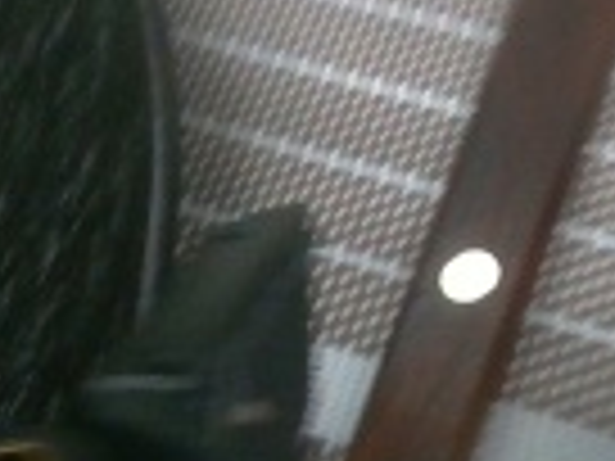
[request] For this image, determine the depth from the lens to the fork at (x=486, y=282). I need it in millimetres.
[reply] That's 117 millimetres.
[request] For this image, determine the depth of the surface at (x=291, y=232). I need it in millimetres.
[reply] That's 93 millimetres.
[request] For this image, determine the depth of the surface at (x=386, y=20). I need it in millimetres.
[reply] That's 144 millimetres.
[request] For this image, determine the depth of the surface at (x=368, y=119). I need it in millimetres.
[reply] That's 138 millimetres.
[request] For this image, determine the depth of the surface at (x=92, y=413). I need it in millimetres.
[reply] That's 73 millimetres.
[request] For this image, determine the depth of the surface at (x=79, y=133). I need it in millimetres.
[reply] That's 122 millimetres.
